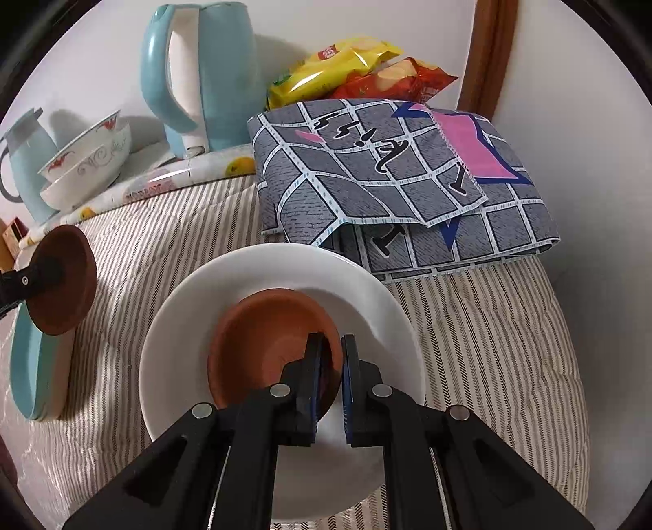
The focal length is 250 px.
From the look of it, the white bowl @ <179, 326> is 103 mm from the camera.
Of point <313, 326> and the folded checked cloth @ <387, 175>, the one nearer the lens is point <313, 326>.
Measured from the camera, the terracotta dish @ <261, 343> is 120 mm away.
